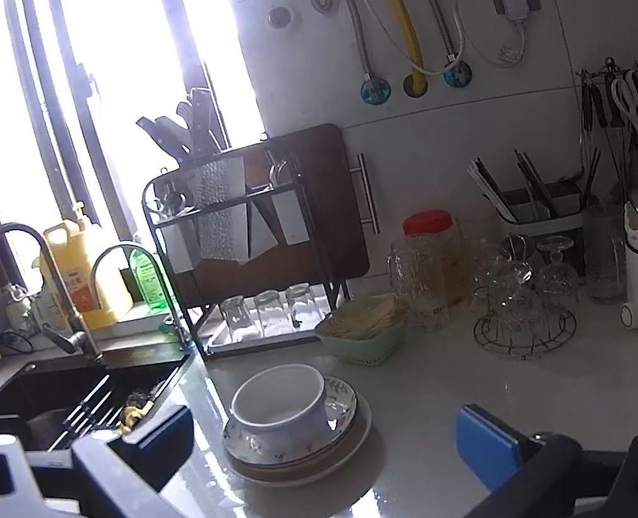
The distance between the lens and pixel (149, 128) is 0.749 m.
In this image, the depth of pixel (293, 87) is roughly 0.845 m.
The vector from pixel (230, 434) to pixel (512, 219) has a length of 0.564 m.
